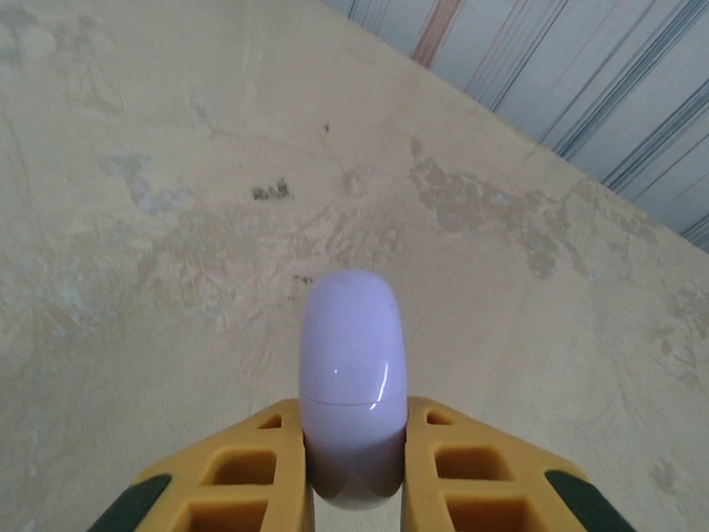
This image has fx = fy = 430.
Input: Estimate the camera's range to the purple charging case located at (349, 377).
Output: 7.2cm
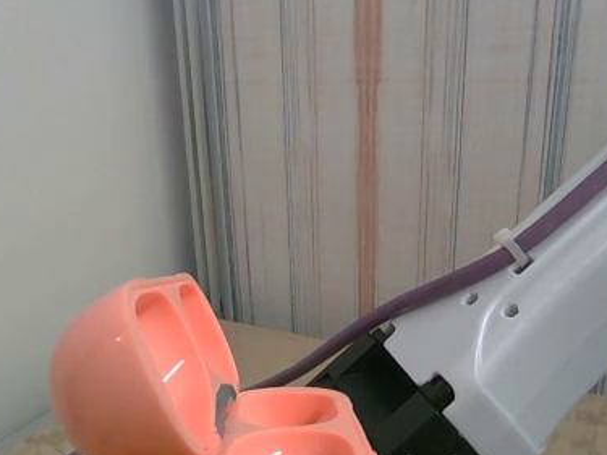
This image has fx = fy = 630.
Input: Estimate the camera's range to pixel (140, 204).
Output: 92.7cm
